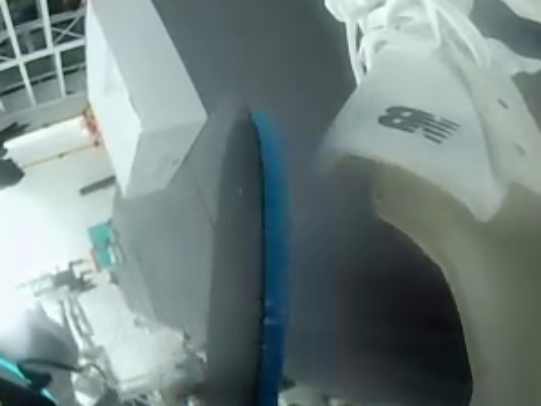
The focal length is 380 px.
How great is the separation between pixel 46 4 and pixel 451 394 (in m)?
4.394

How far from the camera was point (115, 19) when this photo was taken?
1.729 feet

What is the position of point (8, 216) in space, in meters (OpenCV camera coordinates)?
(-3.272, 0.070, 4.029)

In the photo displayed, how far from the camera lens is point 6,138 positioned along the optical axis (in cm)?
417.3

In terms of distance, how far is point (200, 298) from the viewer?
89.8cm

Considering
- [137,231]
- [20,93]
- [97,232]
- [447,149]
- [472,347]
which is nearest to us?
[447,149]

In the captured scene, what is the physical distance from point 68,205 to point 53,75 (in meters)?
1.796

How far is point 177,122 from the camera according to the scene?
52.5 centimetres

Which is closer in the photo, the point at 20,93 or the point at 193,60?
the point at 193,60

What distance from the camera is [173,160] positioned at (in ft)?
2.221

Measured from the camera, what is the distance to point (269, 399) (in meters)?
0.080

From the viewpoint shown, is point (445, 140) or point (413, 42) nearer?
point (445, 140)

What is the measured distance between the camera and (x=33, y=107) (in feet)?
14.574

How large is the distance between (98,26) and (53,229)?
447.9 cm

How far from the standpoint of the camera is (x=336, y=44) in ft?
0.946

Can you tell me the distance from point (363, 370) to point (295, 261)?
15.1 cm

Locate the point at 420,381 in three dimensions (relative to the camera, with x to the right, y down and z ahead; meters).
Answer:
(0.145, 0.146, 0.300)
